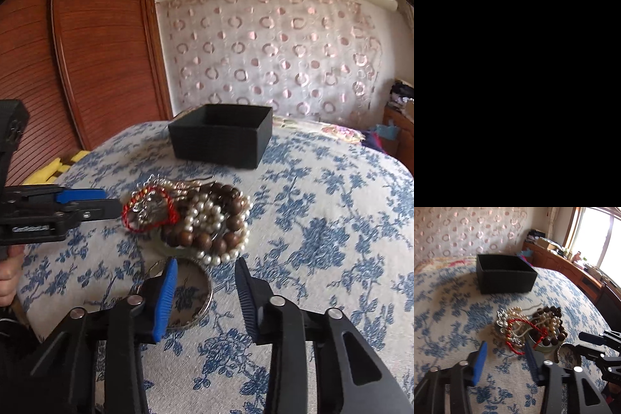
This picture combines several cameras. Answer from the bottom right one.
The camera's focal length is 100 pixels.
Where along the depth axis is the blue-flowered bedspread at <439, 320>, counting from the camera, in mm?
The blue-flowered bedspread at <439, 320> sits about 140 millimeters away.
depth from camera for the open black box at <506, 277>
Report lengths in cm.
20.3 centimeters from the camera.
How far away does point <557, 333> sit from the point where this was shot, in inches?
I'd say 6.5 inches.
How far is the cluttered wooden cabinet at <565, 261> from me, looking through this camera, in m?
1.294 meters, roughly.
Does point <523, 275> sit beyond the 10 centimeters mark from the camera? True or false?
true
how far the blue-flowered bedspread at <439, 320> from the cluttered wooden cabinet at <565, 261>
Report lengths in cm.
The distance is about 161.2 centimeters.
